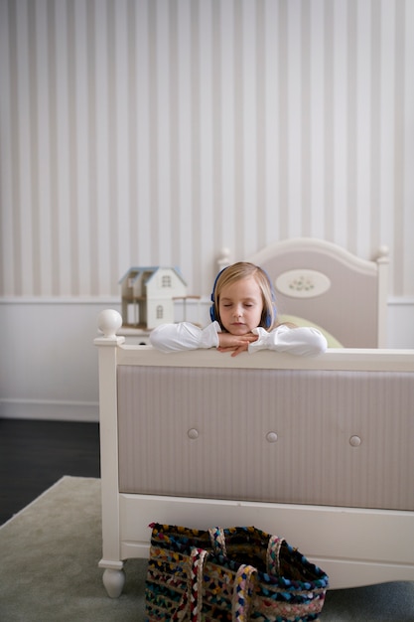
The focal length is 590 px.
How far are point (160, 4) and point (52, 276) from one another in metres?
1.74

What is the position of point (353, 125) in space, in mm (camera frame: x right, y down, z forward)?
(807, -1017, 3242)

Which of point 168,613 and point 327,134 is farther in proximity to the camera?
point 327,134

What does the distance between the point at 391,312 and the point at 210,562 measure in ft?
7.33

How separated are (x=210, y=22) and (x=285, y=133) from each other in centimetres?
78

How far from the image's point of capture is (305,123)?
3.29 meters

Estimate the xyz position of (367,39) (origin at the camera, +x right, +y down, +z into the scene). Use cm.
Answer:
(87, -147, 321)

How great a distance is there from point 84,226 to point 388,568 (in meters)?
2.75

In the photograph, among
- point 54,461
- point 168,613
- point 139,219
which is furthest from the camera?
point 139,219

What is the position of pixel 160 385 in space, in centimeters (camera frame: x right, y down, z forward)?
(-12, 20, 156)

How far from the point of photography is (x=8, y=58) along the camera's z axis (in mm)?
3689

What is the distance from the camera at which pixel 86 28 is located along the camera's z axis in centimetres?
355

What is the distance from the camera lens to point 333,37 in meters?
3.25

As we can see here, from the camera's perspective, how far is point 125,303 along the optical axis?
294cm

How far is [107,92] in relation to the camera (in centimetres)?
354

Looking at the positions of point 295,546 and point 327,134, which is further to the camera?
point 327,134

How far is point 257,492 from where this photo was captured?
1.51 m

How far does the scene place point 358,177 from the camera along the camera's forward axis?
10.7 feet

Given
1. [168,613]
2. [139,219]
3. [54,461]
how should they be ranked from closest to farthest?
1. [168,613]
2. [54,461]
3. [139,219]

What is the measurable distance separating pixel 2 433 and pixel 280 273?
71.0 inches

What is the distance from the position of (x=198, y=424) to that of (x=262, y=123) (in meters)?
2.28

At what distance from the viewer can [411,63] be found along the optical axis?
316 centimetres

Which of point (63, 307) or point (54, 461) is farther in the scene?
point (63, 307)
